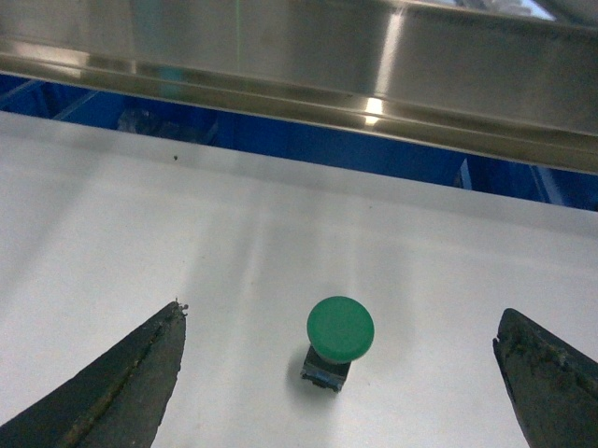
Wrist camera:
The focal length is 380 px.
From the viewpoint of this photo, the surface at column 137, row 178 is 36.6 cm away.
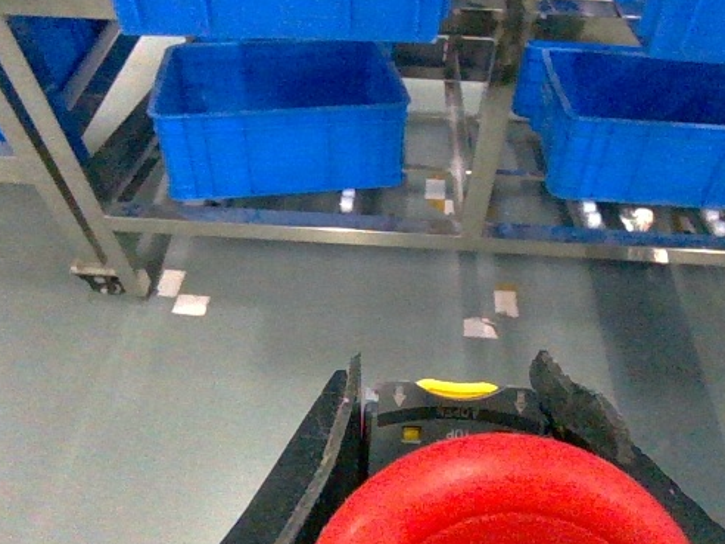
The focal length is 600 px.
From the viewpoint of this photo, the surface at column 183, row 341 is 119.4 cm away.
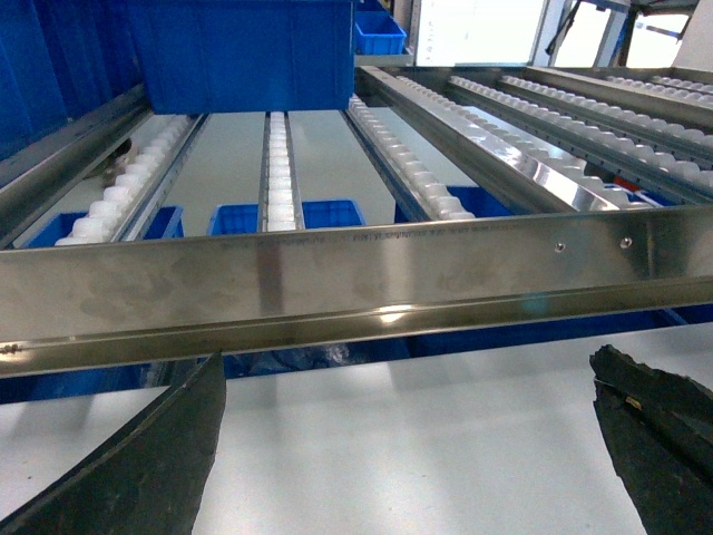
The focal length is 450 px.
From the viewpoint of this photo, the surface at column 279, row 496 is 33.2 cm away.
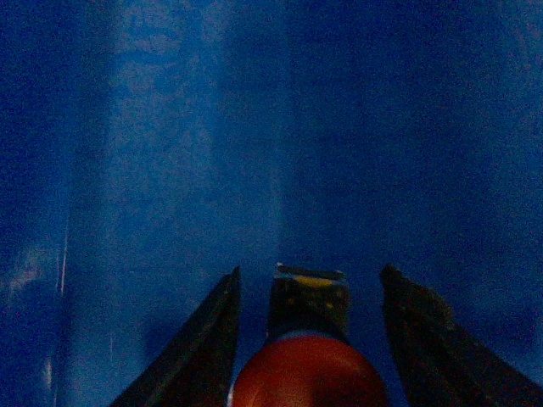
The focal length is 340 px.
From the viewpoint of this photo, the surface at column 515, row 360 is 15.2 cm away.
